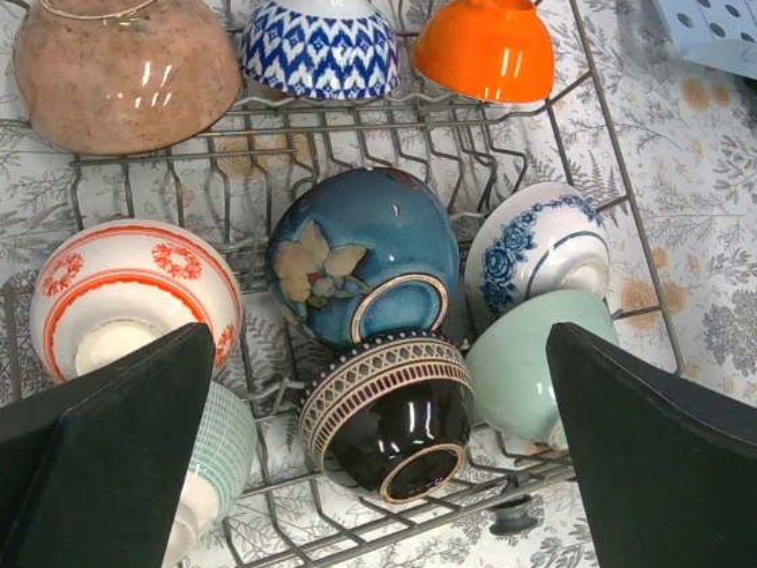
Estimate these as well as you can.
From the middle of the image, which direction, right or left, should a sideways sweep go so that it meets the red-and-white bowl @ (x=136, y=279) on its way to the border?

left

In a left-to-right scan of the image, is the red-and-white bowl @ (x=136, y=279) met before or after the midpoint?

before

